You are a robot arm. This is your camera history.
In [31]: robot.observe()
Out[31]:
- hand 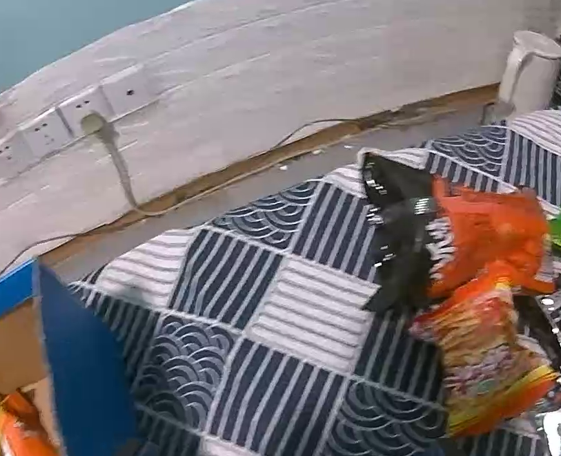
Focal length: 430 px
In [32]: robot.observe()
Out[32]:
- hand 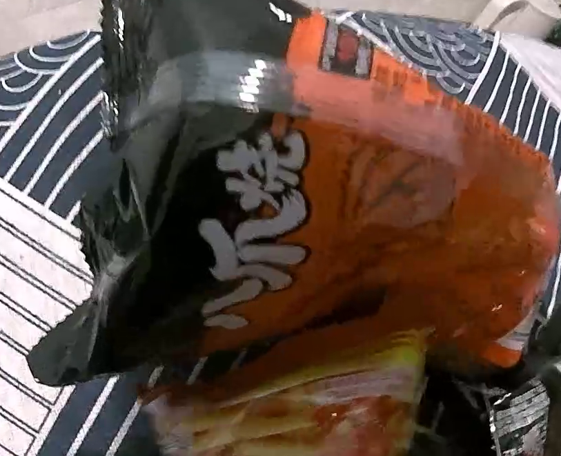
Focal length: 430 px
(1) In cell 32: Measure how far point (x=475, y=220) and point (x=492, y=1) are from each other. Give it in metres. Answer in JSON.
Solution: {"estimate_m": 0.730}
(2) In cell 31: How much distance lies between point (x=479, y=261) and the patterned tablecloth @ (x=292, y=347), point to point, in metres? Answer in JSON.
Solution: {"estimate_m": 0.133}
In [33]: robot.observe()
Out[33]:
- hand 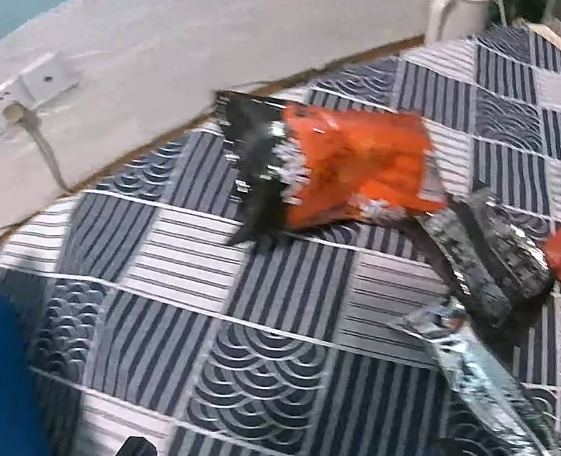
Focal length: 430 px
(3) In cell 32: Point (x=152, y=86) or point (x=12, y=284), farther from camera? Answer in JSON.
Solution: {"estimate": "point (x=12, y=284)"}
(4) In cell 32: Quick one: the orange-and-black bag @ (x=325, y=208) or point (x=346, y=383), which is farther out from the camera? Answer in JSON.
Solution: {"estimate": "point (x=346, y=383)"}
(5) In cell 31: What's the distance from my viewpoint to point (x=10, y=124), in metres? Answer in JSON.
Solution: {"estimate_m": 0.639}
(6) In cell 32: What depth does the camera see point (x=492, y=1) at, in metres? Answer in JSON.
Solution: {"estimate_m": 0.593}
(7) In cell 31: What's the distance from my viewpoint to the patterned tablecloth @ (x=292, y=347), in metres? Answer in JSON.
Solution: {"estimate_m": 0.268}
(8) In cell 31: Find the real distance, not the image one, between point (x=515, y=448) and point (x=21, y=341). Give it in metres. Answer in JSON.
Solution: {"estimate_m": 0.347}
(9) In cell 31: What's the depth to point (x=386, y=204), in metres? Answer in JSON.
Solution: {"estimate_m": 0.258}
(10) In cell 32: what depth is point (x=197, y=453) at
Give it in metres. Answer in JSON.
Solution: {"estimate_m": 0.087}
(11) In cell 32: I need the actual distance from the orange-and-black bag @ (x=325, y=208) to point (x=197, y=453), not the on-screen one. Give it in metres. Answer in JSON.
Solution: {"estimate_m": 0.064}
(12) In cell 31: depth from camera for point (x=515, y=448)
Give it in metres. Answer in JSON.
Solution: {"estimate_m": 0.214}
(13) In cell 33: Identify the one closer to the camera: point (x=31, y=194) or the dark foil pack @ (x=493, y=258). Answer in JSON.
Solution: {"estimate": "dark foil pack @ (x=493, y=258)"}
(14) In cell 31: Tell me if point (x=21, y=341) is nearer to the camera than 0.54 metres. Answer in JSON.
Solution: {"estimate": true}
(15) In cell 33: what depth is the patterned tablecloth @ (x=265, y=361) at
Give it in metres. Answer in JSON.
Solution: {"estimate_m": 0.239}
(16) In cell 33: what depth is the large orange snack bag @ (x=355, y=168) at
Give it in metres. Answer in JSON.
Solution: {"estimate_m": 0.246}
